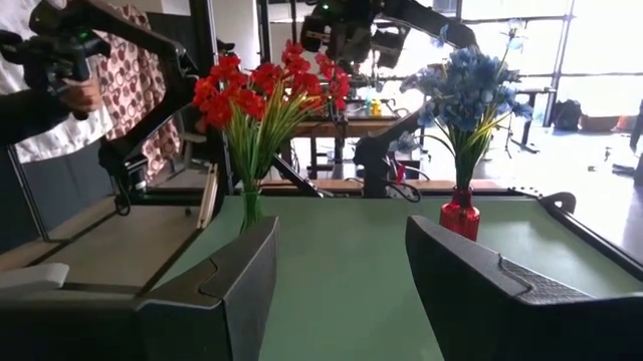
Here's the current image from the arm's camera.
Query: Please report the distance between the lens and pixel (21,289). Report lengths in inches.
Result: 30.2 in
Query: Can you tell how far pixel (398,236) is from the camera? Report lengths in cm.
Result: 61.9 cm
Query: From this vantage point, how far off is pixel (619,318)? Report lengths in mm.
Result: 39 mm
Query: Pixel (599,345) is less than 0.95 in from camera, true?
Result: no
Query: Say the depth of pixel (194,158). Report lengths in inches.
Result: 99.3 in
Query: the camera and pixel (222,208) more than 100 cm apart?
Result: no
